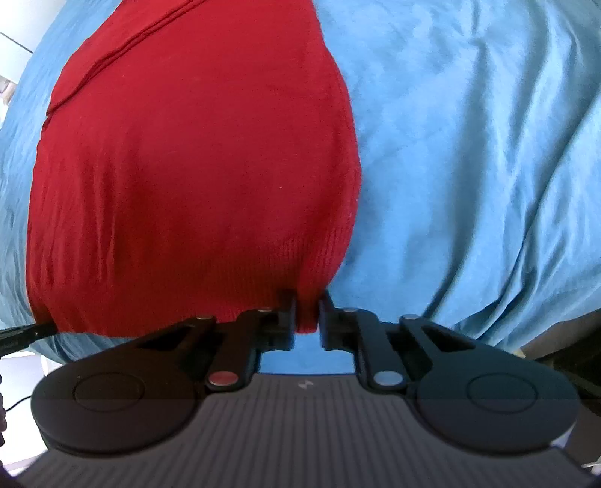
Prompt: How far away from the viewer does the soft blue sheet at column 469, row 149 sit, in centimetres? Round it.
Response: 14 cm

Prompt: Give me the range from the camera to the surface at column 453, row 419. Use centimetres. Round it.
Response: 4 cm

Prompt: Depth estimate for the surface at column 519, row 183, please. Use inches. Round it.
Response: 5 in

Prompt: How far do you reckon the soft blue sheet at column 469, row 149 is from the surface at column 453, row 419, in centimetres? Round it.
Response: 15 cm

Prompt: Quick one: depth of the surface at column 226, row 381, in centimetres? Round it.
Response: 6 cm

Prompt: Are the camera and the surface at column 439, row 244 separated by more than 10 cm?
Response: Yes

